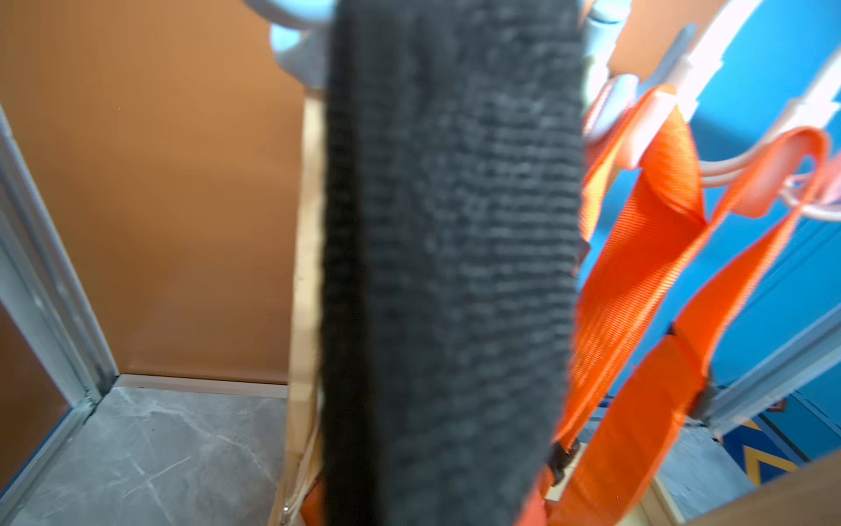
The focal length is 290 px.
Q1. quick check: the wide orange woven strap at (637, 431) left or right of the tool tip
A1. right

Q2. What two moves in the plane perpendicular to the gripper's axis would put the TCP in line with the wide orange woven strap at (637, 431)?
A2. 5.4 inches right / 3.1 inches down

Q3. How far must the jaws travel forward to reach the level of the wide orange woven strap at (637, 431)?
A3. 2.0 inches

